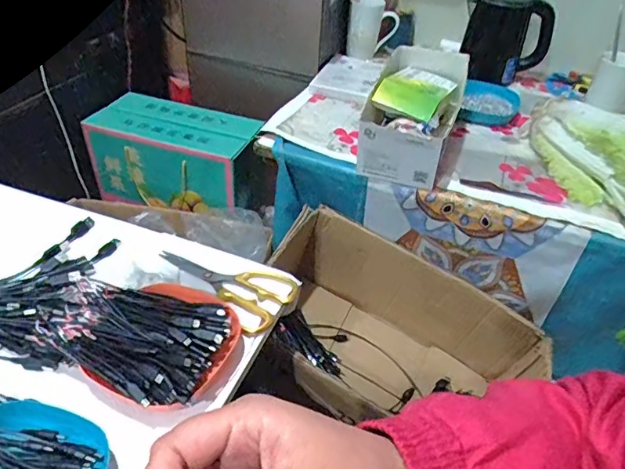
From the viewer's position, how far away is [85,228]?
2.120 feet

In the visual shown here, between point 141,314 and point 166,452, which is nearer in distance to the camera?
point 166,452

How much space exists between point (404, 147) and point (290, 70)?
395 mm

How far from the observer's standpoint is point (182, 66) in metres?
1.109

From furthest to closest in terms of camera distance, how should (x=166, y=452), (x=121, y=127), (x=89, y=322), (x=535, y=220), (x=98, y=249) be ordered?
(x=121, y=127), (x=535, y=220), (x=98, y=249), (x=89, y=322), (x=166, y=452)

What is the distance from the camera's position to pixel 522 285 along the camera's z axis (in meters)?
0.777

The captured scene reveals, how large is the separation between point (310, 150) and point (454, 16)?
47.8 centimetres

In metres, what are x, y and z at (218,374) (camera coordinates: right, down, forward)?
(-0.093, 0.139, 0.495)

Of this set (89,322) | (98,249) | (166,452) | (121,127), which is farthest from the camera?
(121,127)

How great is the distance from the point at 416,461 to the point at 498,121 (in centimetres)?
77.4

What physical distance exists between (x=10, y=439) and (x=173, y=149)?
611 millimetres

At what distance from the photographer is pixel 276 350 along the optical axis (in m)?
0.665

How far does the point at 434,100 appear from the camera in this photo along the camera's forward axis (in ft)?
2.370

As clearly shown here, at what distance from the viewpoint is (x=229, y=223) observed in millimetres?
922

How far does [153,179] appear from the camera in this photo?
97.5cm

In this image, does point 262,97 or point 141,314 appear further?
point 262,97

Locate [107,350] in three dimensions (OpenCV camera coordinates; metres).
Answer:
(-0.190, 0.108, 0.462)

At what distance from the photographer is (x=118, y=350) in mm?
460

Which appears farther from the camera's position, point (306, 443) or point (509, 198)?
point (509, 198)

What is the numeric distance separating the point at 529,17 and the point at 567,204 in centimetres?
46.1

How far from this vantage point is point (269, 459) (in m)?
0.229

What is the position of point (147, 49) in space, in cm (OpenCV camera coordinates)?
(-38.8, -43.6, 117.5)

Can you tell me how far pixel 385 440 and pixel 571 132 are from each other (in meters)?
0.675
